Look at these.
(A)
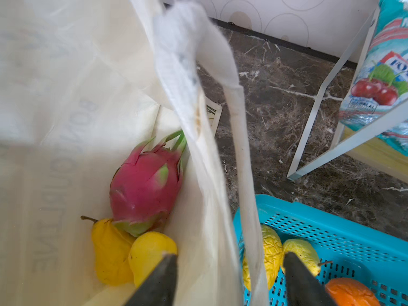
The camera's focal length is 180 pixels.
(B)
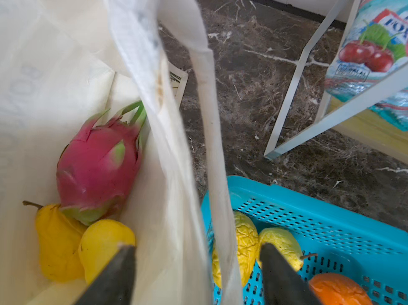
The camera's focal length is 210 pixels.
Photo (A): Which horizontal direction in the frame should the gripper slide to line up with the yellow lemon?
right
